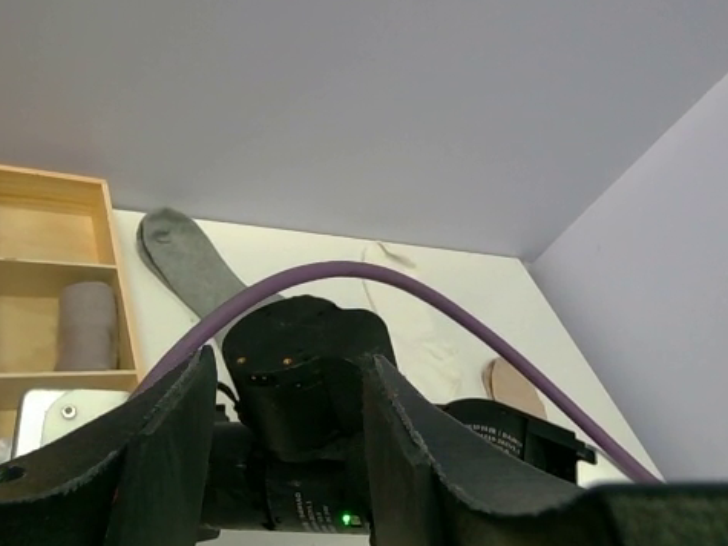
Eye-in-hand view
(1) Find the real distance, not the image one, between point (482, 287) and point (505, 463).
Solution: 82.9 cm
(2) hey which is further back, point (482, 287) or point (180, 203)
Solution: Point (482, 287)
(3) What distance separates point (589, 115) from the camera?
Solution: 79.7 cm
